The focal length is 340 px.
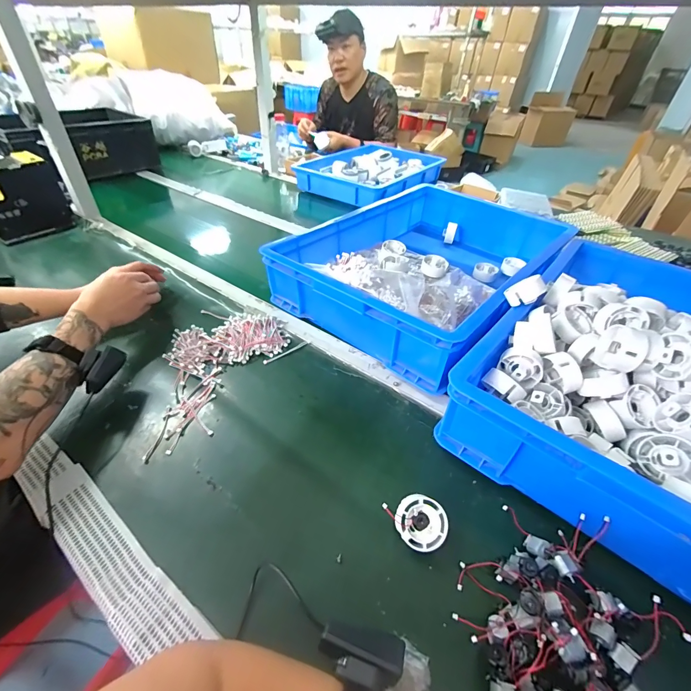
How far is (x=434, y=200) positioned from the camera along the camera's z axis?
97.4 centimetres

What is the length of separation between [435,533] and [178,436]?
1.194 ft

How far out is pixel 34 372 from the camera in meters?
0.42

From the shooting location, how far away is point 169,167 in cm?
164.7

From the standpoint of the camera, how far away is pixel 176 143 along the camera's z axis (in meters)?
1.66

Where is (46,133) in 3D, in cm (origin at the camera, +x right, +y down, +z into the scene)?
(-74.1, -52.5, 84.3)

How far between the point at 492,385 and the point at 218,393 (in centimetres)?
40.7

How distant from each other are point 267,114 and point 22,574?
4.818 ft

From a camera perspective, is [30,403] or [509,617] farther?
[30,403]

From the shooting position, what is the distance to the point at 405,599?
0.35 m

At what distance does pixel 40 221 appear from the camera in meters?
0.96

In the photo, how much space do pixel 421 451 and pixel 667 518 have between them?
0.806ft

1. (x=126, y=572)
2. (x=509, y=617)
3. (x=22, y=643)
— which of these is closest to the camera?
(x=509, y=617)

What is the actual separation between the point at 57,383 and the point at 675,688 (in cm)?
74.4

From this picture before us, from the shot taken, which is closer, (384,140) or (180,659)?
(180,659)

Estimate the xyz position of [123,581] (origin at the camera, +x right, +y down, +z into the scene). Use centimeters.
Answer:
(-23.3, 24.7, 35.7)

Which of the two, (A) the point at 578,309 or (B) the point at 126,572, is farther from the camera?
(A) the point at 578,309

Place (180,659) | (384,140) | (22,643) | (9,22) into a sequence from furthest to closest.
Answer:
1. (384,140)
2. (9,22)
3. (22,643)
4. (180,659)

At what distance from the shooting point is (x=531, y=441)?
36.3 cm

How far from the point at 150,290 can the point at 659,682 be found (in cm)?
83.0

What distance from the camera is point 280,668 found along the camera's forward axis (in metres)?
0.27

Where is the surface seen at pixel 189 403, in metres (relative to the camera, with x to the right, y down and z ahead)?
(-0.242, 0.090, 0.529)

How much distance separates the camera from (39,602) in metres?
0.53
